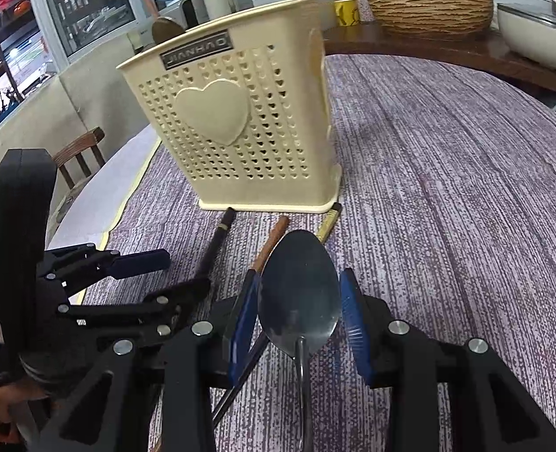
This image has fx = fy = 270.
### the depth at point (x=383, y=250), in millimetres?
175 millimetres

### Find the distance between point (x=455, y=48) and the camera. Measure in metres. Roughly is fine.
0.42 metres

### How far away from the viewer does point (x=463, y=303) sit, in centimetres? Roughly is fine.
13 centimetres

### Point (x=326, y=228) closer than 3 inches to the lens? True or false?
False

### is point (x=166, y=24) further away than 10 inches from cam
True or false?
False

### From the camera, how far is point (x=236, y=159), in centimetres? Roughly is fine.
19 centimetres

